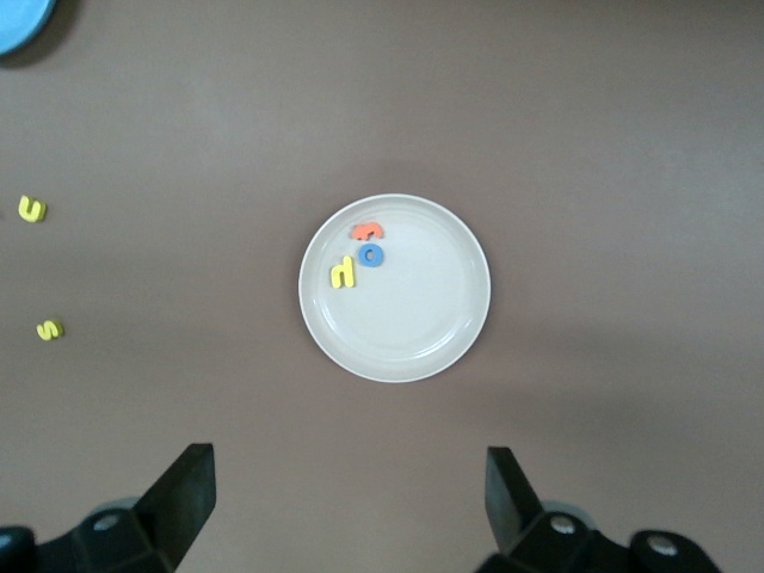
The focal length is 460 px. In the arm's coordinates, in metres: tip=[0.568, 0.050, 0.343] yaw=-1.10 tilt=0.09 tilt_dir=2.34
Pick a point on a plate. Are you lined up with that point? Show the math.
Plate: pixel (394, 289)
Where the gripper would land: (398, 299)
Offset right in the image ≈ -0.004 m
Offset up in the image ≈ 0.011 m
Image right, in the arm's axes = (cos(yaw), sin(yaw)) = (cos(-1.10), sin(-1.10)) = (0.454, -0.891)
Image up, in the arm's axes = (-sin(yaw), cos(yaw)) = (0.891, 0.454)
Move = offset right × image right + offset up × image up = -0.004 × (0.454, -0.891) + 0.011 × (0.891, 0.454) = (0.008, 0.009) m
Target = tip + move = (0.568, 0.050) + (0.008, 0.009) = (0.576, 0.059) m
Length of the move = √(0.008² + 0.009²) = 0.012 m
Lined up (within 0.02 m)? 0.012 < 0.02, so yes
